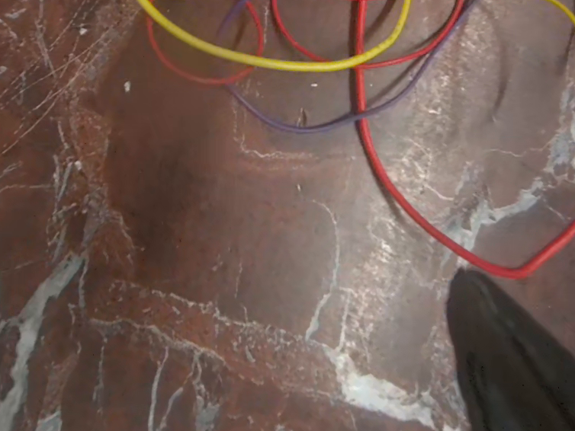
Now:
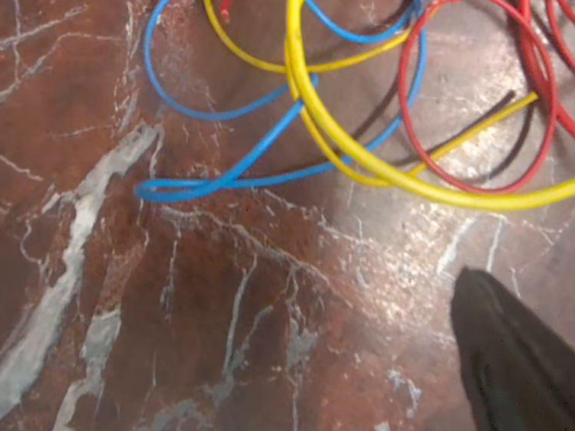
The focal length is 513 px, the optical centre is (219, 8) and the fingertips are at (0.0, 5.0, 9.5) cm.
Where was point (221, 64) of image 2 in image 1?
[131, 197]
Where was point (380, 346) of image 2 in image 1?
[267, 407]
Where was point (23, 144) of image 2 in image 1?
out of view
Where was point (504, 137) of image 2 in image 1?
[346, 227]
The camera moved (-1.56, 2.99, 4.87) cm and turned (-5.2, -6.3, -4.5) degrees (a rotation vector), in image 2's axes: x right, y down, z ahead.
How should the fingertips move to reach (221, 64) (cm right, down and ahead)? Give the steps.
In image 1: (131, 197)
Lens distortion: small, but non-square pixels can throw off triangulation
Depth ≈ 14.2 cm
Right of the camera = (x - centre x) × depth / focal length = (221 - 219) × 14.2 / 513 = 0.1 cm
Down from the camera = (y - centre y) × depth / focal length = (64 - 8) × 14.2 / 513 = 1.6 cm
From the fingertips = (right, down, depth) - fingertips = (0.1, 1.6, 14.2) - (0.0, 5.0, 9.5) = (0.1, -3.4, 4.7) cm
Would the fingertips close on that exact spot? no
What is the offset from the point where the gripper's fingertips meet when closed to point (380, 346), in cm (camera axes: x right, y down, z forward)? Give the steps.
In image 1: (267, 407)
Lens distortion: small
Corrected for the turn = (267, 407) rotated by (5.2, 6.3, 4.5) degrees = (291, 346)
Shift in x = 291 - 380 = -89 px
Pixels from centre = 291 - 219 = 72 px
Depth = (focal length × move right - pixels from centre × move ahead) / shift = (513 × (-1.56) - 72 × 4.87) / (-89) = (-800.28 - 350.64) / (-89) = -1150.92 / (-89) = 12.9 cm
Right of the camera ≈ 4.0 cm
Down from the camera ≈ 8.0 cm
From the fingertips = (right, down, depth) - fingertips = (4.0, 8.0, 12.9) - (0.0, 5.0, 9.5) = (4.0, 3.0, 3.4) cm
Would the fingertips close on that exact spot? no
